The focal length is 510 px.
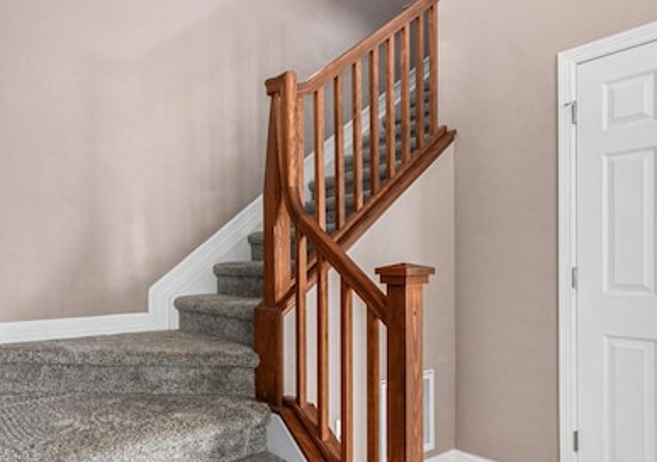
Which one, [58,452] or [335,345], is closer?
[58,452]

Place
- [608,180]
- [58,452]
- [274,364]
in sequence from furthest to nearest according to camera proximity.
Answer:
[608,180], [274,364], [58,452]

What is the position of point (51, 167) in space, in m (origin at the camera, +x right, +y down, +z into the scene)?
(-1.33, -0.30, 2.38)

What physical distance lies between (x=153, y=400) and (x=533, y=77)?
2.25 m

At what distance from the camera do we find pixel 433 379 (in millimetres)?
2655

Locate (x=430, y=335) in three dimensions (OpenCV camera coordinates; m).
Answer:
(0.52, 0.55, 2.67)

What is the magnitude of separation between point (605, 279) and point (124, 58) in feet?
8.25

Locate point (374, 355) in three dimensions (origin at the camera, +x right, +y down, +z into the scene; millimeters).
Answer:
(138, 391, 1563)

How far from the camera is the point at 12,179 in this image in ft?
7.39

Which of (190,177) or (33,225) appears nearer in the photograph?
(33,225)

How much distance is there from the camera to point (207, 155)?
2928 mm

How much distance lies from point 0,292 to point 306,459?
62.2 inches

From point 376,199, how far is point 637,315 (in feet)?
3.88

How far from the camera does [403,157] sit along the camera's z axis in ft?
8.82

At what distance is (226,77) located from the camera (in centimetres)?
306

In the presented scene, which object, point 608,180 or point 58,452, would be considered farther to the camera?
point 608,180

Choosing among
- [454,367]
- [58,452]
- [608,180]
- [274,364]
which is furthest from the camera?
[454,367]

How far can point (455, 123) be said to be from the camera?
2907 millimetres

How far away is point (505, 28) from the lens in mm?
2708

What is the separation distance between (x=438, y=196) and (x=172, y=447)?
184 cm

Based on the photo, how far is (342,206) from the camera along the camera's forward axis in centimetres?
231

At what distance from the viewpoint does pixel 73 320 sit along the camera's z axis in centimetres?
239

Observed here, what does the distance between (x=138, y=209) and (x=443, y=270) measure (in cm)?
166
